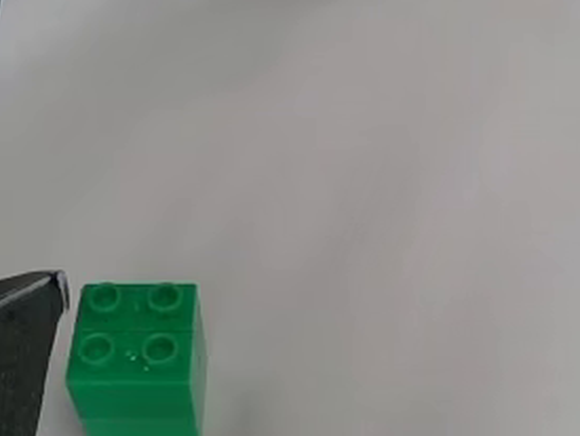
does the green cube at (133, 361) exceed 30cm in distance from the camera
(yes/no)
no

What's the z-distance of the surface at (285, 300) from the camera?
about 26.6cm

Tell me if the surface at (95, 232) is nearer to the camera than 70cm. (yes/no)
yes

